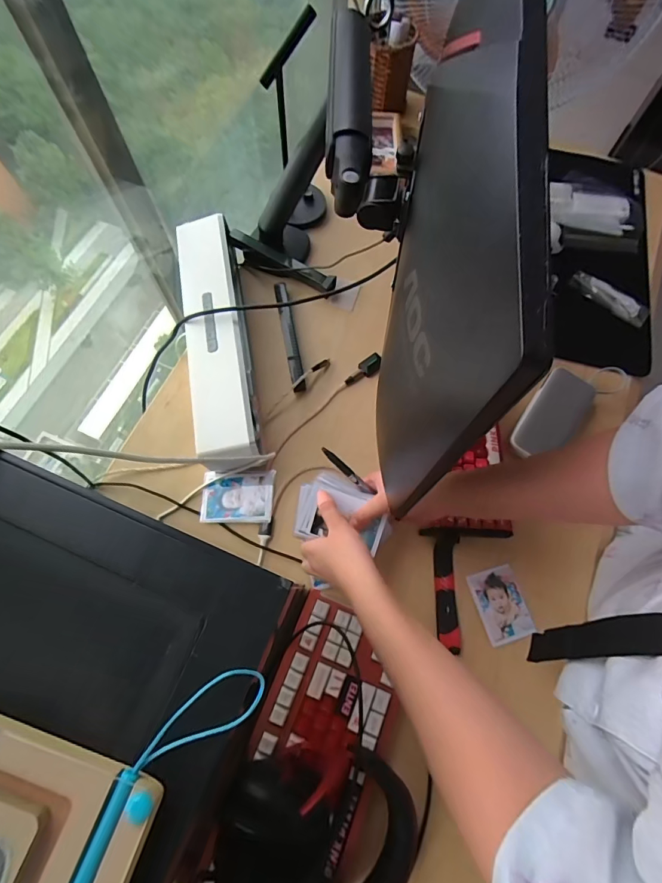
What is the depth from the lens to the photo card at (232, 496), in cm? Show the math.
Edges: (201, 495), (273, 495)
Actual size across the line of sight ≈ 10.0 cm
Size in pixels = 273 − 201 = 72 px
Focal length ≈ 410 px
Distance from the camera = focal length × actual size / size in pixels = 410 × 10.0 / 72 = 56.9 cm
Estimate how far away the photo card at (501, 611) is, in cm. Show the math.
Edges: (487, 569), (514, 642)
Actual size across the line of sight ≈ 10.3 cm
Size in pixels = √((514 − 487)² + (642 − 569)²) = 78 px
Distance from the camera = focal length × actual size / size in pixels = 410 × 10.3 / 78 = 54.1 cm
